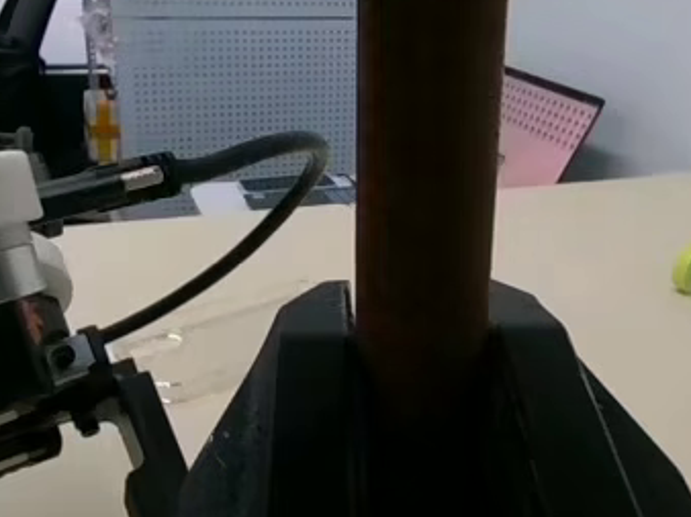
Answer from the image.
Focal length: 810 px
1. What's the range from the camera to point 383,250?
Somewhere near 7 cm.
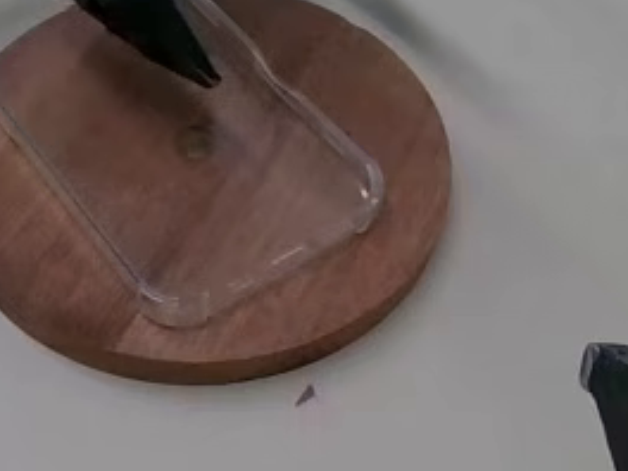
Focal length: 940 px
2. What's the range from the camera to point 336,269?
Somewhere near 24 cm.
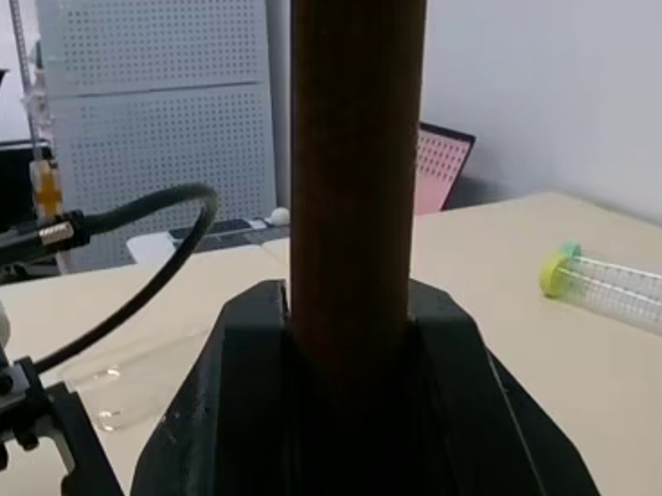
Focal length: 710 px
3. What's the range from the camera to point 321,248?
Somewhere near 7 cm.
